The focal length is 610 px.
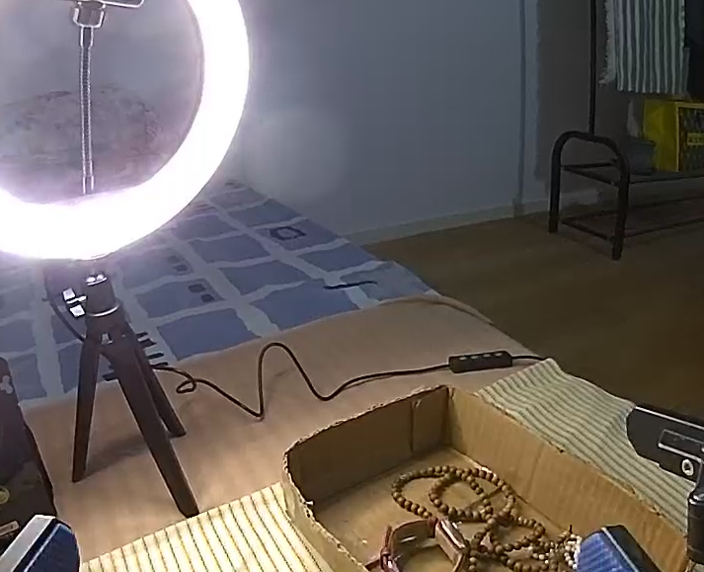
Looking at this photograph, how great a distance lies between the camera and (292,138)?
1.825 m

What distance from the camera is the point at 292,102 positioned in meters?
1.785

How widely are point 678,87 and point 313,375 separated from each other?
6.718 ft

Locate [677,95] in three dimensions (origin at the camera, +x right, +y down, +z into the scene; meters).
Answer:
(1.233, -0.751, 2.002)

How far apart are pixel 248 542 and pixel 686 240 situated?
2150mm

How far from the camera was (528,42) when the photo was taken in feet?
6.898

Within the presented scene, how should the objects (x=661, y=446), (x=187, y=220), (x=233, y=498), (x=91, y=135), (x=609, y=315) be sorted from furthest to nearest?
(x=609, y=315) > (x=187, y=220) > (x=233, y=498) > (x=91, y=135) > (x=661, y=446)

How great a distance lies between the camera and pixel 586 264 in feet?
6.028

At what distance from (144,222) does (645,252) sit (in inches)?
74.95

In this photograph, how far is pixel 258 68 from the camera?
66.97 inches

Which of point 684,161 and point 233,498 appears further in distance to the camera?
point 684,161

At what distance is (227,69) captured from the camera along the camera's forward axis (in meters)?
0.435

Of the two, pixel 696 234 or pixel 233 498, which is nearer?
pixel 233 498

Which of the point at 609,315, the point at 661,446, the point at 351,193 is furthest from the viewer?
the point at 351,193

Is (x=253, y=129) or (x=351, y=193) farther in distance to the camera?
(x=351, y=193)

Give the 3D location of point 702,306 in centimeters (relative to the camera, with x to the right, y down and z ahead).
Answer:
(100.0, 3.4, 153.3)

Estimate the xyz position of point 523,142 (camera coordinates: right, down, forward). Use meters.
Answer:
(0.657, -0.557, 2.235)

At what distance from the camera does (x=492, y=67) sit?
2.067m

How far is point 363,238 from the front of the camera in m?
2.051

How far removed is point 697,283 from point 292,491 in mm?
1726

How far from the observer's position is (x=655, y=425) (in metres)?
0.181

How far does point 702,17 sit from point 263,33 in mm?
1614

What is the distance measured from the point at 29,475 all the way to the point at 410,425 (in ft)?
1.022
